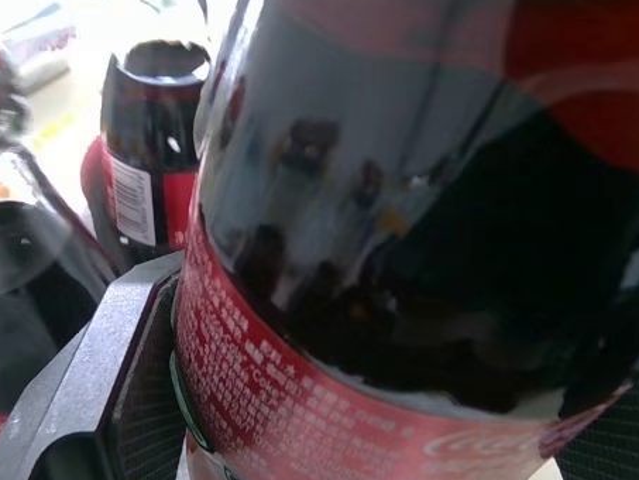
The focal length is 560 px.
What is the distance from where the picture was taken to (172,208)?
0.18 metres

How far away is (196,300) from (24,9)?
1.154ft

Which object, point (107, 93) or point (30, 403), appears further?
point (107, 93)

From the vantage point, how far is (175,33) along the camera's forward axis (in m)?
0.15

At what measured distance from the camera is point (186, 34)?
0.515ft

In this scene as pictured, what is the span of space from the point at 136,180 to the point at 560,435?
0.15 m

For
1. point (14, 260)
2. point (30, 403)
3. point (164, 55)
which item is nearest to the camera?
point (30, 403)

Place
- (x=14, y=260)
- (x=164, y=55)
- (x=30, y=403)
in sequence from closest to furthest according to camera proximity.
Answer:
1. (x=30, y=403)
2. (x=14, y=260)
3. (x=164, y=55)

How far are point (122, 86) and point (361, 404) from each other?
13.9cm

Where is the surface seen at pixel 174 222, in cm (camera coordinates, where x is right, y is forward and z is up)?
(-4.8, 18.2, 0.6)

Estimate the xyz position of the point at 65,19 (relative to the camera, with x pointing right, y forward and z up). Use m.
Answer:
(-0.169, 0.359, 0.148)

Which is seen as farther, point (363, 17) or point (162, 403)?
point (162, 403)

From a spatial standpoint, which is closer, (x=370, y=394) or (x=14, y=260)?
(x=370, y=394)

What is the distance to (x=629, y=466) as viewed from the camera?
6.7 cm

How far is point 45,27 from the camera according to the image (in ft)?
1.14

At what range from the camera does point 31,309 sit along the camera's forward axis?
115 mm

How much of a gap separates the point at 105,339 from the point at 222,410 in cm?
1.7

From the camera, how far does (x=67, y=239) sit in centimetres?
12.4

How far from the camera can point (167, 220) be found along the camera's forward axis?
181mm

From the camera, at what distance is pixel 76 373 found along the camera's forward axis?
63 mm

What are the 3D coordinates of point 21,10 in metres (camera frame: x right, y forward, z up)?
(-0.184, 0.330, 0.142)

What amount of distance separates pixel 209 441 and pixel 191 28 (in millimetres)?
125

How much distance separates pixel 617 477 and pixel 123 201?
156 millimetres
